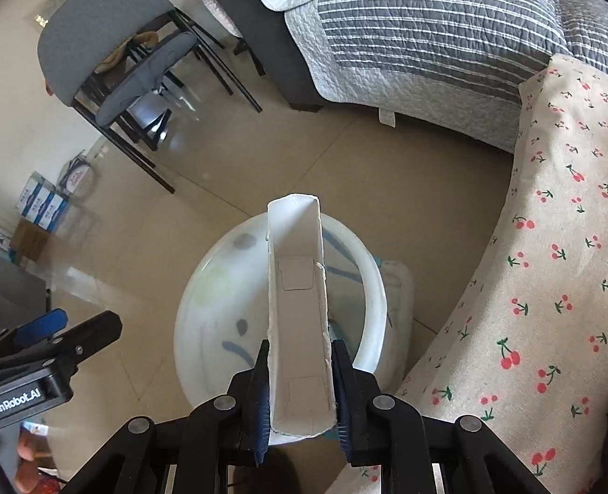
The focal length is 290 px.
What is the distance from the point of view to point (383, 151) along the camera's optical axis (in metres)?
0.64

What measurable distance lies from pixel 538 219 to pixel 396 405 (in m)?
0.16

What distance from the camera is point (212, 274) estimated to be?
26.6 centimetres

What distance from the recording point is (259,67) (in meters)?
1.16

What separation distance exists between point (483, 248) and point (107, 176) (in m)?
2.09

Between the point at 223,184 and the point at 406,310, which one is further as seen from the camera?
the point at 223,184

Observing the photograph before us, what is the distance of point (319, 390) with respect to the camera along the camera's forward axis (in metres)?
0.09

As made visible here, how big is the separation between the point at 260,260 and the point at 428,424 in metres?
0.24

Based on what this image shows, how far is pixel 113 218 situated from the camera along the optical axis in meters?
1.19

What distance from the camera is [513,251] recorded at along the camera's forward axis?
0.469 ft

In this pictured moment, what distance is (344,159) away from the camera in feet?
2.24

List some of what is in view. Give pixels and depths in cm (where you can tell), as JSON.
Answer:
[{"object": "cherry-print cloth", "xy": [582, 274]}, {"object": "bin", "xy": [208, 293], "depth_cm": 26.6}, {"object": "open white carton box", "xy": [297, 315], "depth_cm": 10.7}]

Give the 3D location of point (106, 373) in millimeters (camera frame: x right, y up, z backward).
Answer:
(-654, -396, -711)

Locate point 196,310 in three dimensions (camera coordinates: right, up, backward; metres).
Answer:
(-0.103, -0.059, -0.256)

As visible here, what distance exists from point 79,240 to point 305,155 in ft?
4.89

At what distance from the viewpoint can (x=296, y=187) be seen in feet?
2.31

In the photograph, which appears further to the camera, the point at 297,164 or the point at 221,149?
the point at 221,149

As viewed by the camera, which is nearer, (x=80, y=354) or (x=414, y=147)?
(x=80, y=354)
